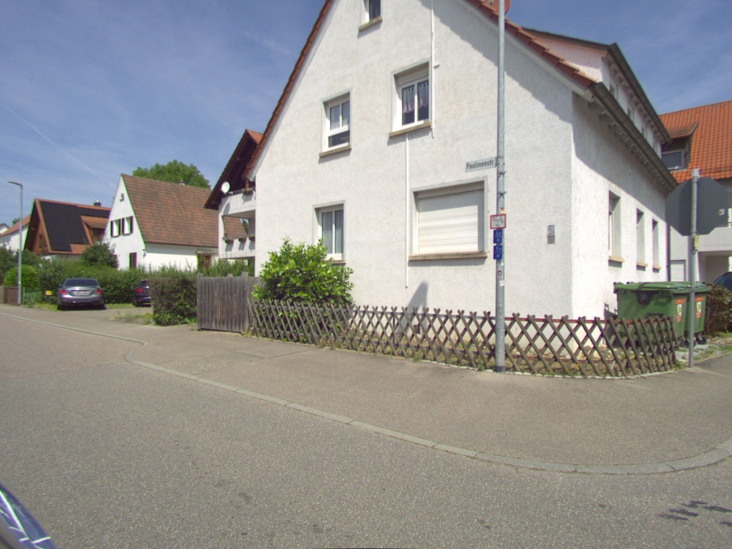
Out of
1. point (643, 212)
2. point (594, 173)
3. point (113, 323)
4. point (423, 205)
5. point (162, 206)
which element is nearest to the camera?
point (594, 173)

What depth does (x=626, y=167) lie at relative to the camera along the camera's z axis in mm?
10874

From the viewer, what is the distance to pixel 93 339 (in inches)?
460

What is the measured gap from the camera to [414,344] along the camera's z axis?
921cm

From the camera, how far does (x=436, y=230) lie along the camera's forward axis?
9676 millimetres

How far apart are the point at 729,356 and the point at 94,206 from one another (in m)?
58.8

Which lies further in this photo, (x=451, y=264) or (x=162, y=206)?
(x=162, y=206)

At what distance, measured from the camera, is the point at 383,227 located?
34.2ft

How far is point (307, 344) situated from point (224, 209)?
21.8 metres

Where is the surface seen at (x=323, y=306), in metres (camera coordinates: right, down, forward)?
(-0.89, 0.65, 9.56)

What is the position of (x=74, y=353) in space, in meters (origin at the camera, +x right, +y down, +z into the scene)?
(-5.93, 1.56, 9.31)

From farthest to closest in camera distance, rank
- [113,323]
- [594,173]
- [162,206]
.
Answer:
1. [162,206]
2. [113,323]
3. [594,173]

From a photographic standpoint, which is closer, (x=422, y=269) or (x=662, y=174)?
(x=422, y=269)

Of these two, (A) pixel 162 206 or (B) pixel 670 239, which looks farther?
(A) pixel 162 206

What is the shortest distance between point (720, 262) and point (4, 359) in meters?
32.3

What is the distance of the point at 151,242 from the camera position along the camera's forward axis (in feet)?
107

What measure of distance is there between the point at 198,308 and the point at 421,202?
6424mm

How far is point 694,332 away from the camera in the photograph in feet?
23.7

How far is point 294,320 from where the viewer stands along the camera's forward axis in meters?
9.54

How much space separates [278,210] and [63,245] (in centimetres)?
4256

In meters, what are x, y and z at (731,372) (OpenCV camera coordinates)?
(5.57, 1.46, 6.95)

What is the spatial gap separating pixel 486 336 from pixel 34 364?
8159 millimetres

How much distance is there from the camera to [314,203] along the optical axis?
11919 mm
